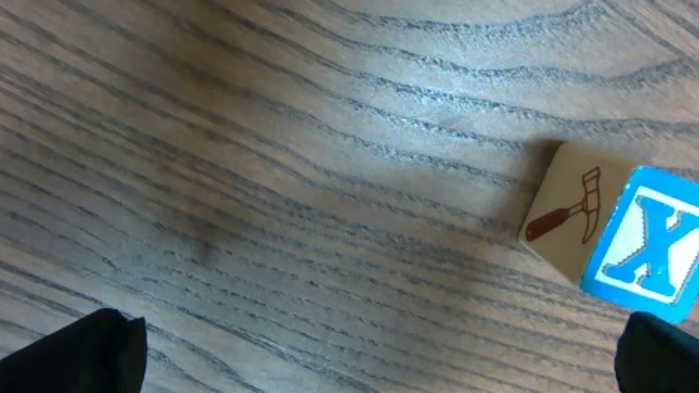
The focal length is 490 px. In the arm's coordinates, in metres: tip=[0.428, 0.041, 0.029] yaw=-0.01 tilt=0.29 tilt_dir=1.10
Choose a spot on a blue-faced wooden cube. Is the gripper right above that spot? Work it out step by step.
Blue-faced wooden cube: pixel (626, 225)
Going straight down, the gripper lands at: (341, 267)
Error right in the image ~ 0.060 m
Error up in the image ~ 0.020 m
Image right, in the arm's axes = (cos(yaw), sin(yaw)) = (cos(-0.01), sin(-0.01)) = (1.000, -0.010)
Image up, in the arm's axes = (-sin(yaw), cos(yaw)) = (0.010, 1.000)
Move = error right * image right + error up * image up = 0.060 * (1.000, -0.010) + 0.020 * (0.010, 1.000) = (0.060, 0.019) m
Goal = tip + move = (0.428, 0.041) + (0.060, 0.019) = (0.488, 0.060) m
Distance to move = sqrt(0.060**2 + 0.019**2) = 0.063 m
Lined up (within 0.02 m)? 0.063 >= 0.02, so no
